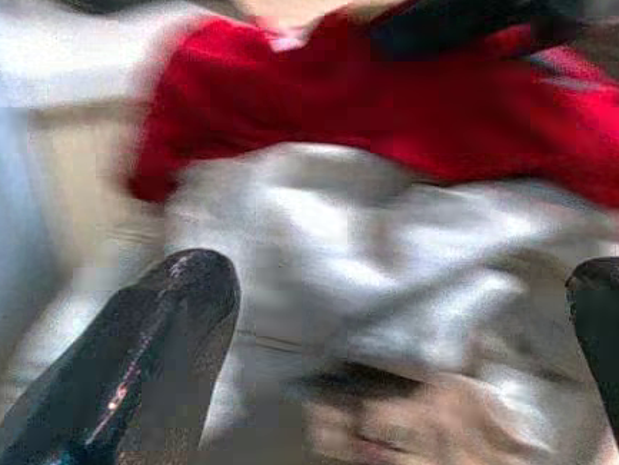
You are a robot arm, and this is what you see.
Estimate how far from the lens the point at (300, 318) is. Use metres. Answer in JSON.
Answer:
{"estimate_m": 0.256}
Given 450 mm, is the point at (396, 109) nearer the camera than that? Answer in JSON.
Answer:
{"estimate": true}
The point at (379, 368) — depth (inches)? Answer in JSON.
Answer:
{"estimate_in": 10.0}
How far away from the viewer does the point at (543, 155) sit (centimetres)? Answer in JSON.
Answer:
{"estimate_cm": 23.8}
